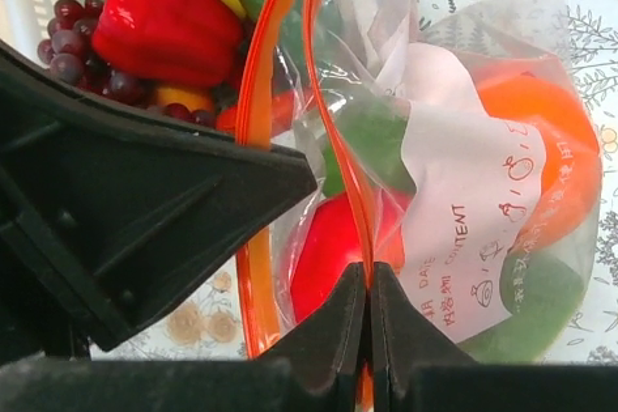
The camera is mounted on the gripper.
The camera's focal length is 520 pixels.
From fingertips to the bag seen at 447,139, what's the distance in cm? 6.3
From fingertips to the red pepper seen at 166,30, what's the distance in cm? 26.0
